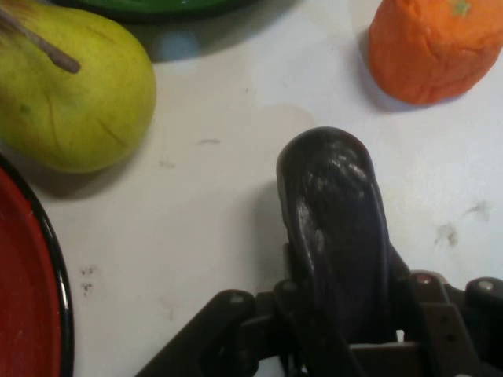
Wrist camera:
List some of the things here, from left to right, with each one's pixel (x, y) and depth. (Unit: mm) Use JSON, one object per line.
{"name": "red plate", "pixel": [36, 323], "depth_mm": 223}
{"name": "yellow green pear", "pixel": [78, 90], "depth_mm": 189}
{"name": "orange clay fruit", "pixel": [421, 51], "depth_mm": 218}

